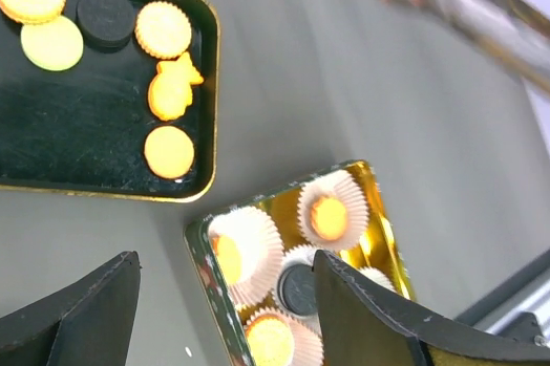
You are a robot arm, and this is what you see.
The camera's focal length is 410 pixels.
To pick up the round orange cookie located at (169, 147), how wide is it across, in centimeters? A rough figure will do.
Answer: It's about 4 cm across.
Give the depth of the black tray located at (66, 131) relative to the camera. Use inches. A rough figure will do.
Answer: It's about 12 in away.
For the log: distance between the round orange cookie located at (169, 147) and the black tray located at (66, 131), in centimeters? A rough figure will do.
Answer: That's roughly 8 cm.
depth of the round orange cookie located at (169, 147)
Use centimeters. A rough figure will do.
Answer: 34 cm, roughly.
